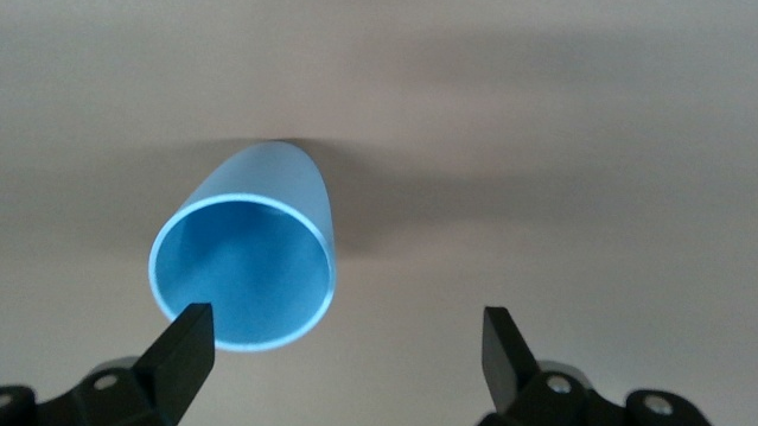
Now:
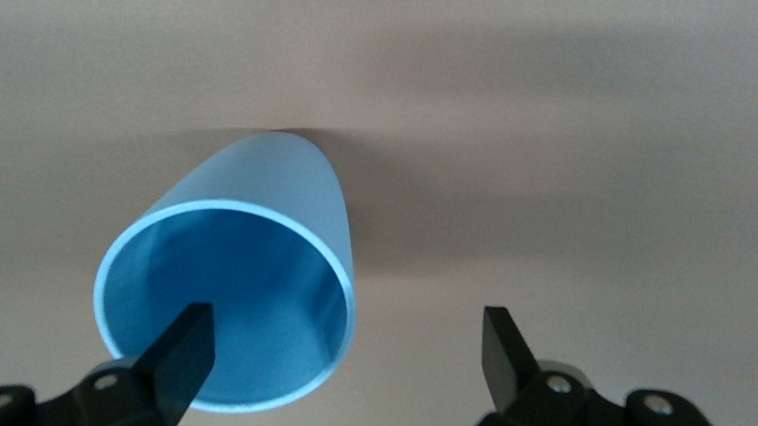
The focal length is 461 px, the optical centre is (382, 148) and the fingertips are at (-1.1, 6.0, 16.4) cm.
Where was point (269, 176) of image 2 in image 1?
[270, 175]
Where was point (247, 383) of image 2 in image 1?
[254, 330]
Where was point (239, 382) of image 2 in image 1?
[247, 329]
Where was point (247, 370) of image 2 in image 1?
[254, 321]
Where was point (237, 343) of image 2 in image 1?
[248, 305]
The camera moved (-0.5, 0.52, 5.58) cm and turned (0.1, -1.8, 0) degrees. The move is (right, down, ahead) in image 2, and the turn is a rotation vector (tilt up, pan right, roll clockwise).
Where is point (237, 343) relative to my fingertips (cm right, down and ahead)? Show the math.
Same point in image 1: (248, 305)
Lens distortion: small
Corrected for the turn = (248, 305) rotated by (-0.1, 1.8, 0) degrees = (263, 305)
Shift in y = 305 - 343 = -38 px
Pixels from centre = 305 - 148 = 157 px
Depth = (focal length × move down - pixels from centre × move ahead) / shift = (461 × 0.52 - 157 × 5.58) / (-38) = (239.72 - 876.06) / (-38) = -636.34 / (-38) = 16.7 cm
Right of the camera = (x - centre x) × depth / focal length = (237 - 382) × 16.7 / 461 = -5.3 cm
Down from the camera = (y - centre y) × depth / focal length = (343 - 148) × 16.7 / 461 = 7.1 cm
From the fingertips = (right, down, depth) - fingertips = (-5.3, 7.1, 16.7) - (-1.1, 6.0, 16.4) = (-4.2, 1.1, 0.3) cm
Between the fingers? maybe
